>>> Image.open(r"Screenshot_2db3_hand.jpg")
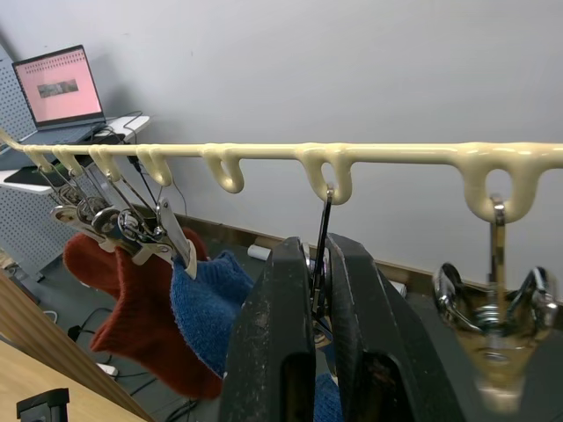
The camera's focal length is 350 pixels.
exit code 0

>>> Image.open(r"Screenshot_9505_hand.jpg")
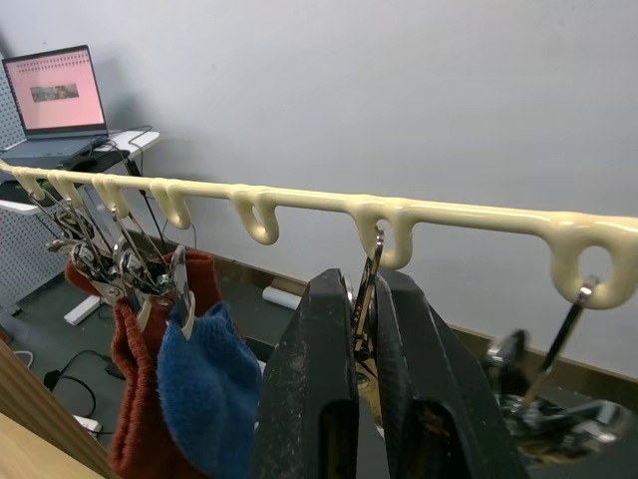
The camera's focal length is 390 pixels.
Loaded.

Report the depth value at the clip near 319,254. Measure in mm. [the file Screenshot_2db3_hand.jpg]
About 98 mm.
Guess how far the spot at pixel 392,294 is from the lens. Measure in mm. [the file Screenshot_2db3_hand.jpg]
About 72 mm.
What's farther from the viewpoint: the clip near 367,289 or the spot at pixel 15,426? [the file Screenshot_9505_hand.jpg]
The spot at pixel 15,426.
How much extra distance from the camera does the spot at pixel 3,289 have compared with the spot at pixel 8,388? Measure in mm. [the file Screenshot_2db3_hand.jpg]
About 66 mm.
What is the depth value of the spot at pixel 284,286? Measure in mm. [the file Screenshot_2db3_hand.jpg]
About 72 mm.
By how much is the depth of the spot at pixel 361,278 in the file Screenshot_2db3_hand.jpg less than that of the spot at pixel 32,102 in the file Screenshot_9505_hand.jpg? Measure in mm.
1020 mm.
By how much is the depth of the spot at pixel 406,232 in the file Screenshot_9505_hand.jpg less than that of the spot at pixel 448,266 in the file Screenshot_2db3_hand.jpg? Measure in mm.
28 mm.
